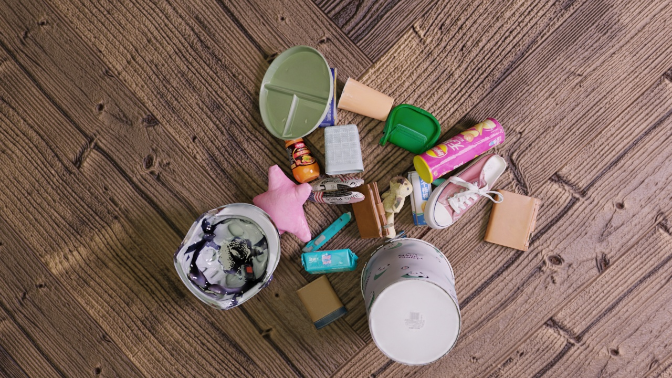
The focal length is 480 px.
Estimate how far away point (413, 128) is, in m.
1.129
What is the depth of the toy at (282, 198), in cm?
118.8
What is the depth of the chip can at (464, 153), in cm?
112.5
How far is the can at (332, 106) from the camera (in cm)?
118.0
